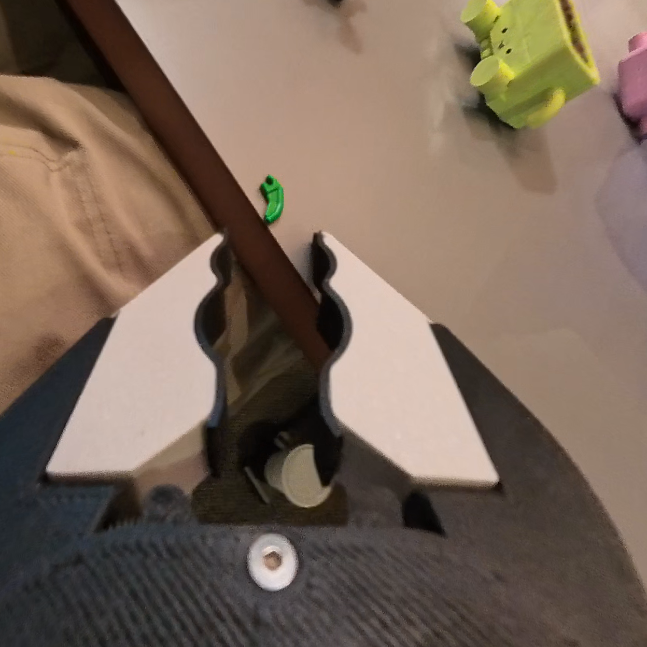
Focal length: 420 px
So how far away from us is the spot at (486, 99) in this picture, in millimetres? 221
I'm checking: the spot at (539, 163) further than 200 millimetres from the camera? Yes.
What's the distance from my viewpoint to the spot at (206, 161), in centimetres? 15.0
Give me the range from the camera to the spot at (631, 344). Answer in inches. 9.2
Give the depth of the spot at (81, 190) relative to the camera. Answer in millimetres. 146
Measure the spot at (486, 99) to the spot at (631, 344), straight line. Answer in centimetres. 14.5
